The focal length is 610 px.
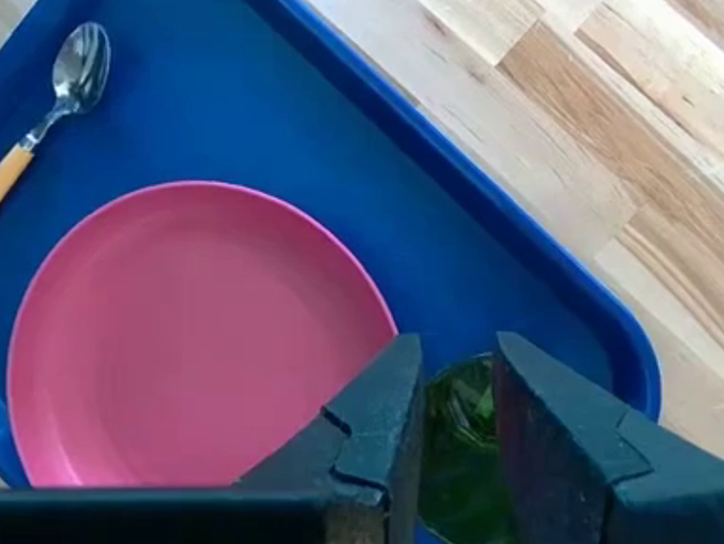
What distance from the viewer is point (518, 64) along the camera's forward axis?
1.155 ft

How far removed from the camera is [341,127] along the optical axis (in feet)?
1.235

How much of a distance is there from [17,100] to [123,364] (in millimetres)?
191

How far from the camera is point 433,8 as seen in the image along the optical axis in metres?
0.361

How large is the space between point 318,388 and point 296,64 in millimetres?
201

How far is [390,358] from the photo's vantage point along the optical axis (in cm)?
9.4

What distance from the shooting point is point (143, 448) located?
0.410 meters

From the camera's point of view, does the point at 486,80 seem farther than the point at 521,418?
Yes

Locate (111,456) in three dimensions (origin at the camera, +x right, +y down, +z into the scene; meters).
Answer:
(-0.161, 0.119, 0.409)

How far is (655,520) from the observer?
5.1 cm

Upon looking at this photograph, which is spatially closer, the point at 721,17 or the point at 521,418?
the point at 521,418

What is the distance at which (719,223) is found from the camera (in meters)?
0.332

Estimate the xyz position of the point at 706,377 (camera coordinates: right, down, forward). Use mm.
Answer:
(198, 61, 338)

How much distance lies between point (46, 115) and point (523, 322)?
34.0cm

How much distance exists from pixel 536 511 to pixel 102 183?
1.300 ft

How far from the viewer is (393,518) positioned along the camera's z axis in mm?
65

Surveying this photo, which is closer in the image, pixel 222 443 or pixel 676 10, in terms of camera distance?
pixel 676 10
